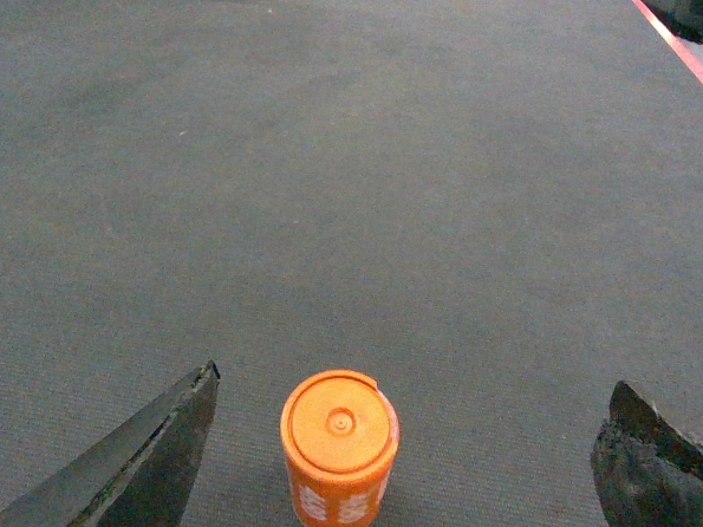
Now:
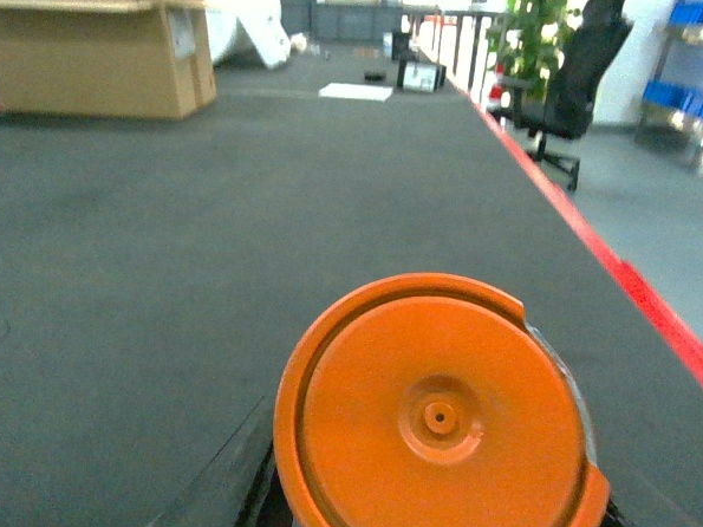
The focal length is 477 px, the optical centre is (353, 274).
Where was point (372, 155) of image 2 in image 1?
[493, 58]
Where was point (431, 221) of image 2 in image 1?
[593, 183]
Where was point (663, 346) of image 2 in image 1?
out of view
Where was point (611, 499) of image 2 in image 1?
on the gripper
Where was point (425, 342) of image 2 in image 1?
moved
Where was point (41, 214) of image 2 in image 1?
[40, 118]
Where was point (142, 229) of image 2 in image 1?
[174, 158]
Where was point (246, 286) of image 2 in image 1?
[323, 285]
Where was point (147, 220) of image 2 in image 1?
[182, 142]
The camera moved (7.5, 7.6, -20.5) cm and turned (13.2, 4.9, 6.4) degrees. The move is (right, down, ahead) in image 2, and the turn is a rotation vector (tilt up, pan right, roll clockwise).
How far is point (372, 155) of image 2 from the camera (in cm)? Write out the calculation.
In image 1: (493, 58)
Lens distortion: small
With the camera's turn undone = (493, 58) rotated by (-13.2, -4.9, -6.4) degrees = (424, 172)
Parallax in x = 424 - 372 = 52 px
Pixels from centre = 424 - 353 = 71 px
Depth = (focal length * move right - pixels from centre * move ahead) / parallax = (477 * 7.5 - 71 * (-20.5)) / 52 = (3577.5 - (-1455.5)) / 52 = 5033 / 52 = 96.8 cm
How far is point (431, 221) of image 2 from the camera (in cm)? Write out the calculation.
In image 1: (593, 183)
Lens distortion: small
With the camera's turn undone = (593, 183) rotated by (-13.2, -4.9, -6.4) degrees = (534, 273)
Parallax in x = 534 - 431 = 103 px
Pixels from centre = 534 - 353 = 181 px
Depth = (focal length * move right - pixels from centre * move ahead) / parallax = (477 * 7.5 - 181 * (-20.5)) / 103 = (3577.5 - (-3710.5)) / 103 = 7288 / 103 = 70.8 cm
